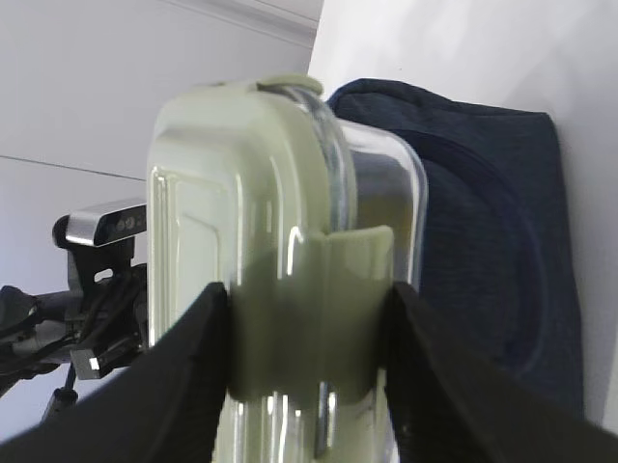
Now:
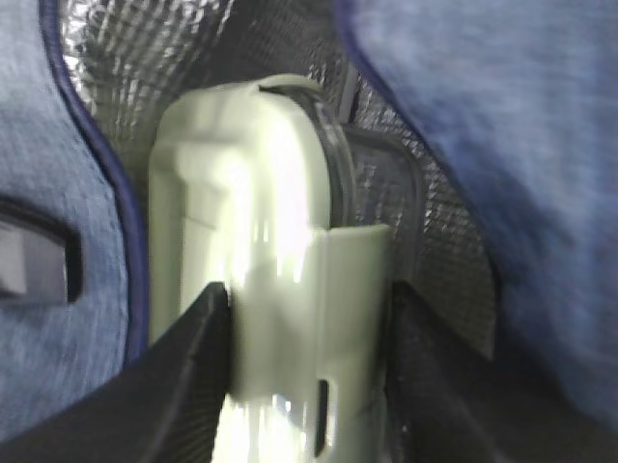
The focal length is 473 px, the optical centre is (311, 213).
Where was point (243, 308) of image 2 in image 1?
moved
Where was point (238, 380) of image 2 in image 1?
moved
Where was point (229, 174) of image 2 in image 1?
moved
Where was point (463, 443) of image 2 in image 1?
on the gripper
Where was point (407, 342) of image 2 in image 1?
on the gripper
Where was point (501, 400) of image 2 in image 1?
on the gripper
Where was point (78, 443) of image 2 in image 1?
on the gripper
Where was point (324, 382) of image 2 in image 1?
moved
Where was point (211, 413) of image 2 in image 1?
on the gripper
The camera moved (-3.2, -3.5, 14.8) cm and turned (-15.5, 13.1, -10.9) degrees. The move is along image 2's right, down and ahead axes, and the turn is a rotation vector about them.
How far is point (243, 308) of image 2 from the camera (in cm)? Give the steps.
In image 1: it moved, so can't triangulate
Estimated depth ≈ 10.5 cm
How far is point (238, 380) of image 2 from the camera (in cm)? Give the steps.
In image 1: it moved, so can't triangulate
Estimated depth ≈ 10.7 cm
